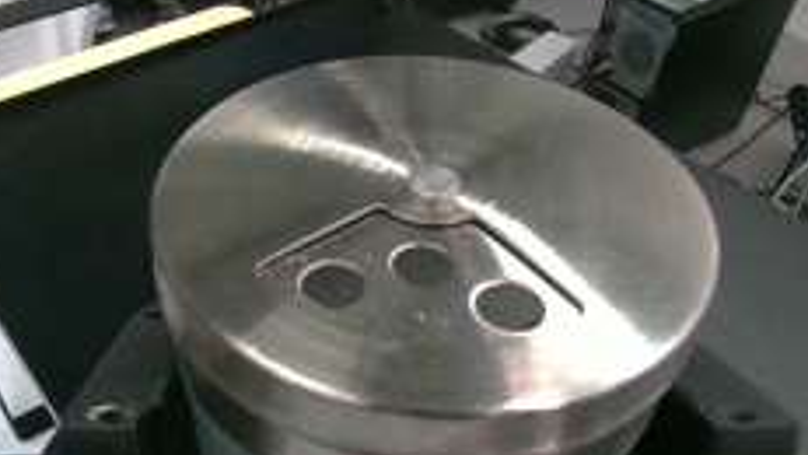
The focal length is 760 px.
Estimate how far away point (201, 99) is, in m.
0.267
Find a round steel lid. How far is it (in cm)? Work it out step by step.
Position in the image: (438, 243)
Edge pixels: (159, 287), (711, 287)
Size in the image = 711 - 159 = 552 px
Real size ≈ 3.7 cm
Distance = focal length × real size / size in the image = 760 × 3.7 / 552 = 5.1 cm
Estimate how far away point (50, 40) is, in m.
1.631
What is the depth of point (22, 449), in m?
0.340
